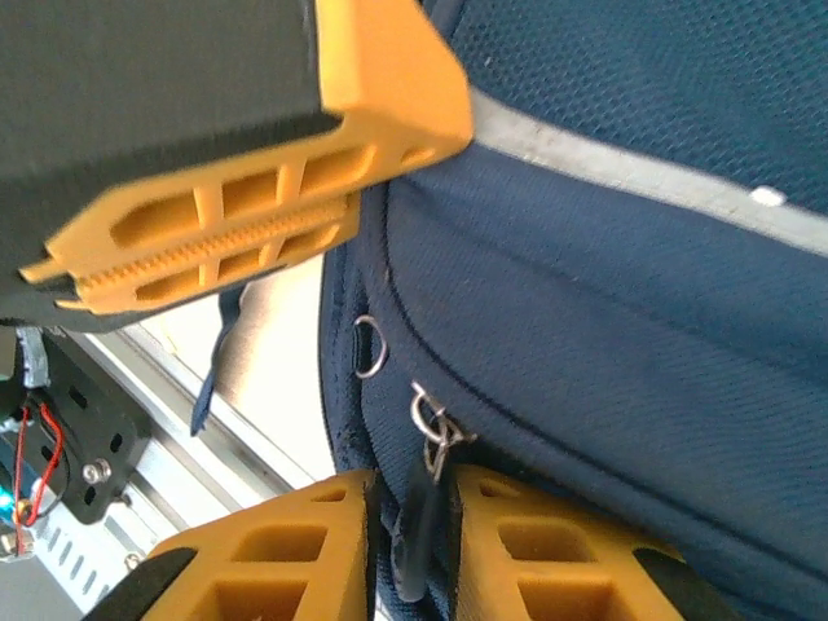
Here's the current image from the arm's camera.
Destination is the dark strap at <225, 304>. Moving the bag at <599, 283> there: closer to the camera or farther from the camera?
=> farther
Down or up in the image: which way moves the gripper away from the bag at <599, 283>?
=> down
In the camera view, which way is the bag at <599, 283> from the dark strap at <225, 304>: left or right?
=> right
